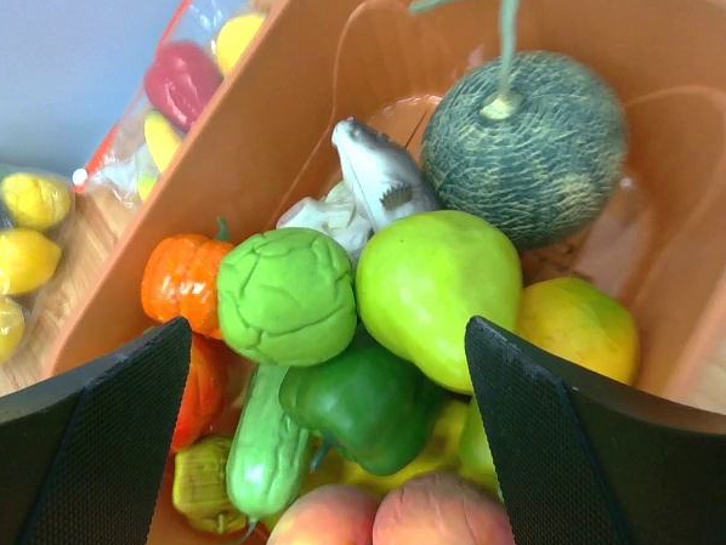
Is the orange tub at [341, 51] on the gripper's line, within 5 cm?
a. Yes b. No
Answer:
a
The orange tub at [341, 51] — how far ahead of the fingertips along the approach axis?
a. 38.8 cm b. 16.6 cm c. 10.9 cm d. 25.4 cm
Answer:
d
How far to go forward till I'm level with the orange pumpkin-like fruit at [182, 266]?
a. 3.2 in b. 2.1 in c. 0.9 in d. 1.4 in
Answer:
a
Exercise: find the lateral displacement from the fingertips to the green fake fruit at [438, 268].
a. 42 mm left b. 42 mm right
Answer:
b
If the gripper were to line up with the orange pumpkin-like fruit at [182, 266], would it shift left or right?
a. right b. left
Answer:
b
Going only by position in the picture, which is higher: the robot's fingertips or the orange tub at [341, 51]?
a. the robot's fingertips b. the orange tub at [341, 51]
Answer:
b
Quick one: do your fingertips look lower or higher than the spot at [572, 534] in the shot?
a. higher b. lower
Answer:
a
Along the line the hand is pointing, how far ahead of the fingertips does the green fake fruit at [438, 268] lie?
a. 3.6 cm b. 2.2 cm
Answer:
a
